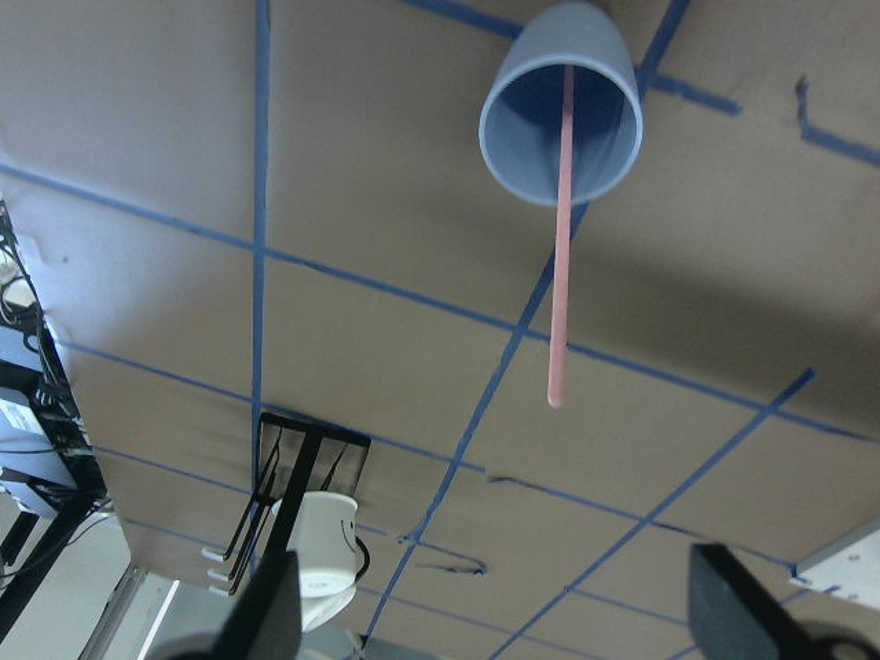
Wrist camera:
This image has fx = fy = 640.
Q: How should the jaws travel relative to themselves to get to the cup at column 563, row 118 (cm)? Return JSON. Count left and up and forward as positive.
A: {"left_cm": -5, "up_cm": 15, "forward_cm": 20}
